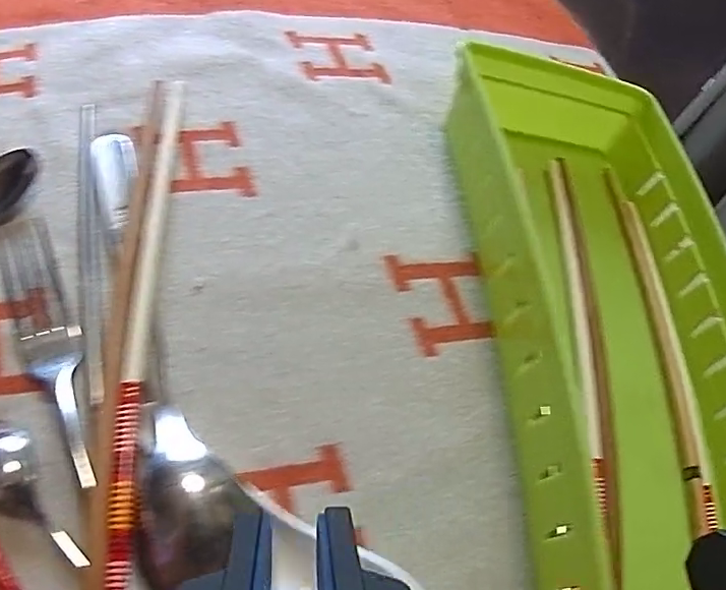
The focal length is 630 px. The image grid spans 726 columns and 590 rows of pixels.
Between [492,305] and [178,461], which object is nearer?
[178,461]

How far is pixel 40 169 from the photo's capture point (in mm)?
229

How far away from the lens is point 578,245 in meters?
0.282

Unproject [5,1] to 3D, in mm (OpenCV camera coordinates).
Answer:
(-192, -170, 279)

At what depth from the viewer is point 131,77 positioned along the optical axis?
0.269m

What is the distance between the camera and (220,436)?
0.642 feet

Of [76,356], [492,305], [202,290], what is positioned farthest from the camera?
[492,305]

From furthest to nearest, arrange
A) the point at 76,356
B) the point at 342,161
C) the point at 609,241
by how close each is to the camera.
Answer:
the point at 609,241 → the point at 342,161 → the point at 76,356

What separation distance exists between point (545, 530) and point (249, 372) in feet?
0.378

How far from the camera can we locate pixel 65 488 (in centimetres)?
17.2

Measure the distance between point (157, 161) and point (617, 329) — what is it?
0.212 m

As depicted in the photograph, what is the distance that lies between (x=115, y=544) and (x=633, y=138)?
31.2 cm

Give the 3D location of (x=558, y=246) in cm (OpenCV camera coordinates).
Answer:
(9.1, -2.3, 28.2)

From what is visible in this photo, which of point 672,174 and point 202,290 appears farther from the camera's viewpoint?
point 672,174

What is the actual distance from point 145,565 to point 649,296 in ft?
0.804

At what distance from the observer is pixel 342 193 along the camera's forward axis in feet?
0.863

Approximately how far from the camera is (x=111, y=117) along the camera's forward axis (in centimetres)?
25.3

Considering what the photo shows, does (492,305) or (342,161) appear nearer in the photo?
(492,305)

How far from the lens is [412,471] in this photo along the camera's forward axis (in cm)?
20.8

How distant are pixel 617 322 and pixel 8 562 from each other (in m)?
0.259

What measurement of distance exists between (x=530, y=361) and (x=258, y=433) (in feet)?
0.322

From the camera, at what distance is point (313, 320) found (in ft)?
0.747

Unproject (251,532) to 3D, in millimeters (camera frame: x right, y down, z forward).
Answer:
(-20, 43, 108)
